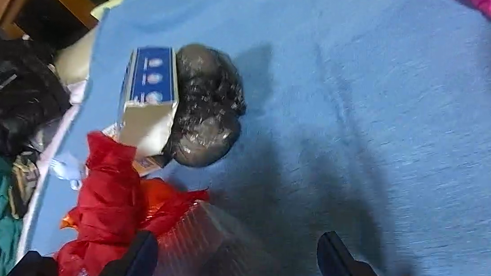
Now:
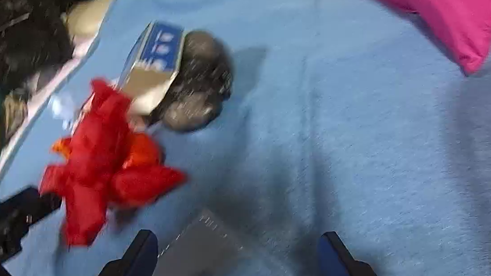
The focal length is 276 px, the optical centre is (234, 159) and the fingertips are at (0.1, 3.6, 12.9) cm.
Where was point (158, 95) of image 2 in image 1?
[164, 131]
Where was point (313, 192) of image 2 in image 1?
[374, 204]
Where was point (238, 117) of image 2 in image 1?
[263, 133]
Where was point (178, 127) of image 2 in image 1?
[196, 161]
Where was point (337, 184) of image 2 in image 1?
[399, 188]
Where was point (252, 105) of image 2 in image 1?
[274, 114]
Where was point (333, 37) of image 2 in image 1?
[340, 13]
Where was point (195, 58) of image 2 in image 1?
[194, 78]
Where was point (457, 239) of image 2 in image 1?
out of view
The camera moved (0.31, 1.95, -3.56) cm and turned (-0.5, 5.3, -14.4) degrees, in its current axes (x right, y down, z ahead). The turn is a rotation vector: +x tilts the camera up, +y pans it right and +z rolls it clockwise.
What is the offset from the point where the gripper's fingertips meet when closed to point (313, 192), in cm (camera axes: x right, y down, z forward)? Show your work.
Match in image 1: (374, 204)
Lens distortion: too large to triangulate
Estimated depth ≈ 17.8 cm
Right of the camera ≈ 5.3 cm
Down from the camera ≈ 2.2 cm
From the fingertips = (right, down, depth) - fingertips = (5.3, 2.2, 17.8) - (0.1, 3.6, 12.9) = (5.2, -1.4, 4.9) cm
Between the fingers? no
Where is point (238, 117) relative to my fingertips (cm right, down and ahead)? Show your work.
Match in image 1: (263, 133)
Lens distortion: small
With the camera's turn undone = (263, 133) rotated by (0.5, -5.3, 14.4) degrees = (243, 136)
Parallax in y = 136 - 117 = 19 px
Pixels from centre = 136 - 159 = -23 px
Depth = (focal length * move down - pixels from centre * move ahead) / parallax = (276 * 1.95 - (-23) * (-3.56)) / 19 = (538.2 - 81.88) / 19 = 456.32 / 19 = 24.0 cm
Right of the camera = (x - centre x) * depth / focal length = (238 - 234) * 24.0 / 276 = 0.3 cm
Down from the camera = (y - centre y) * depth / focal length = (117 - 159) * 24.0 / 276 = -3.7 cm
From the fingertips = (right, down, depth) - fingertips = (0.3, -3.7, 24.0) - (0.1, 3.6, 12.9) = (0.2, -7.3, 11.1) cm
Between the fingers? no
